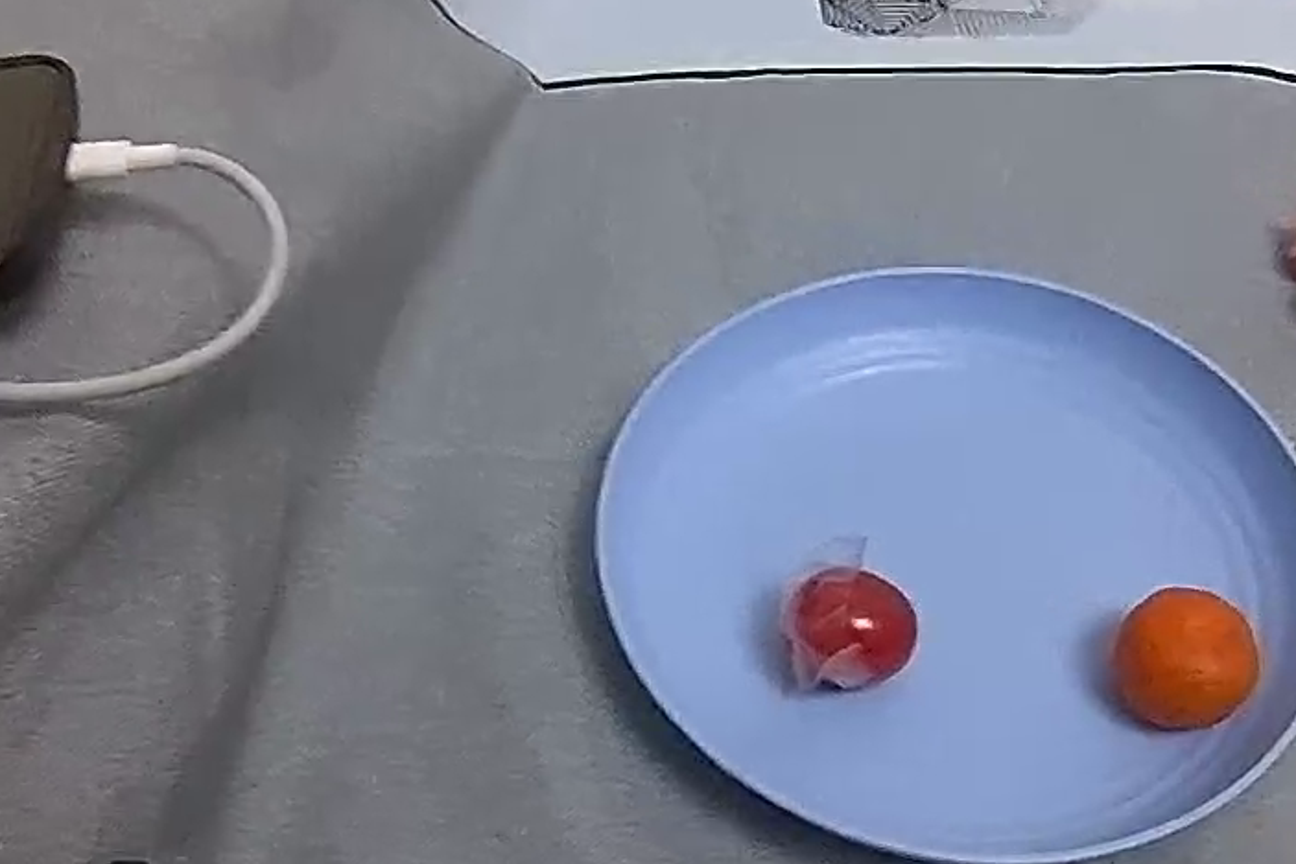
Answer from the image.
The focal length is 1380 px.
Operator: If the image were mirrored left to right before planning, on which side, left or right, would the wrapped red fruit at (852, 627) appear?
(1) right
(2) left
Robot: 2
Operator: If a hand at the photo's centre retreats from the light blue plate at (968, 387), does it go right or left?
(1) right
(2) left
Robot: 2
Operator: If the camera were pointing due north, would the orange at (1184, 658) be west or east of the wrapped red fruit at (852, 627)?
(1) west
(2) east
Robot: 2
